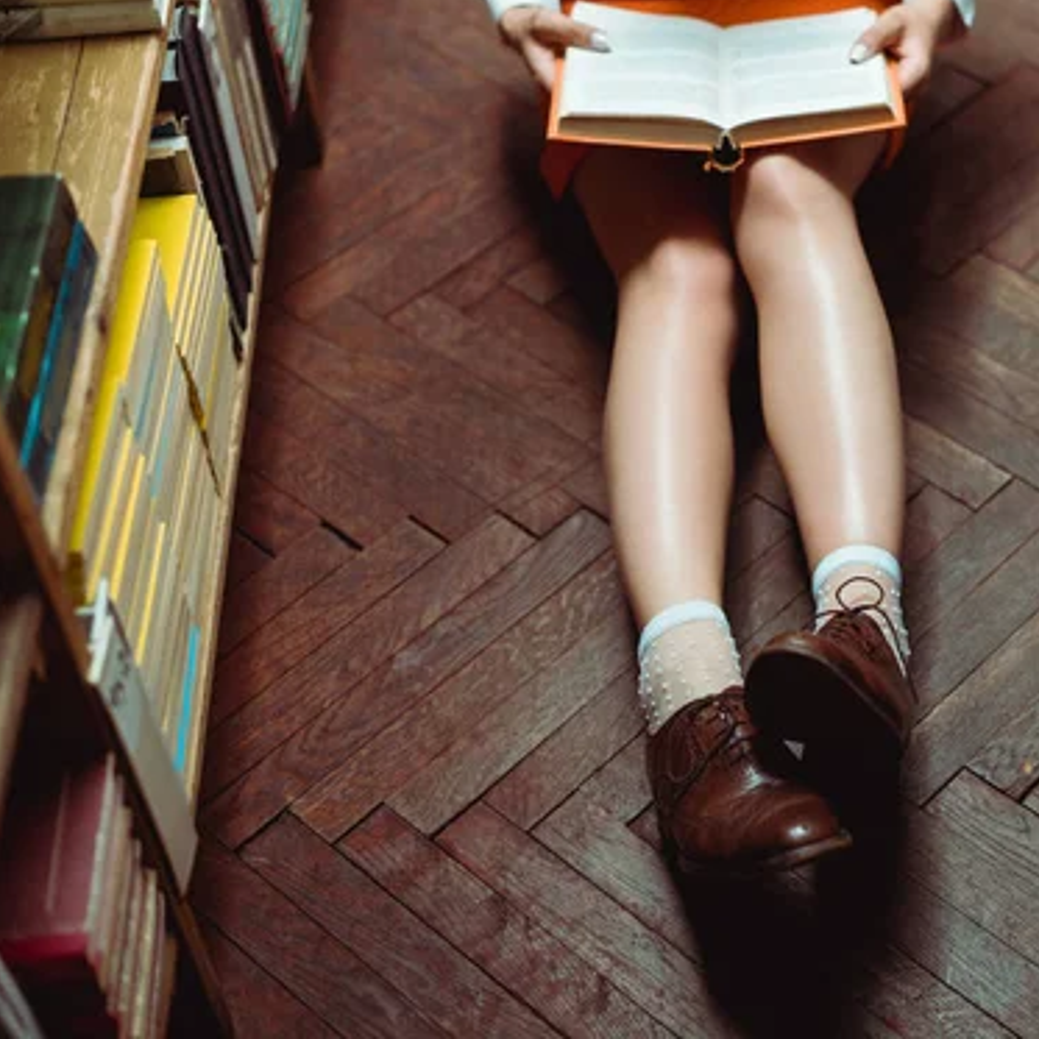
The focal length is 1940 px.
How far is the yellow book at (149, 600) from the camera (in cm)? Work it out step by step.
Endpoints: (166, 522), (135, 662)
Real size ~ 10.9 cm
Size in pixels = sqrt((166 - 135)**2 + (662 - 522)**2) = 143 px
Depth = focal length * real size / size in pixels = 1940 * 10.9 / 143 = 147.9 cm
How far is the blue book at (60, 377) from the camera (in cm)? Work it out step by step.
Endpoints: (87, 232), (30, 480)
Real size ~ 17.4 cm
Size in pixels = sqrt((87 - 30)**2 + (480 - 232)**2) = 254 px
Depth = focal length * real size / size in pixels = 1940 * 17.4 / 254 = 132.9 cm
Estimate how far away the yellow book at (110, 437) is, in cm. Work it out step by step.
Endpoints: (149, 239), (73, 585)
Real size ~ 26.9 cm
Size in pixels = sqrt((149 - 73)**2 + (585 - 239)**2) = 354 px
Depth = focal length * real size / size in pixels = 1940 * 26.9 / 354 = 147.4 cm
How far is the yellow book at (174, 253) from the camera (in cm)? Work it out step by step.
Endpoints: (186, 194), (178, 327)
Real size ~ 12.0 cm
Size in pixels = sqrt((186 - 178)**2 + (327 - 194)**2) = 133 px
Depth = focal length * real size / size in pixels = 1940 * 12.0 / 133 = 175.0 cm
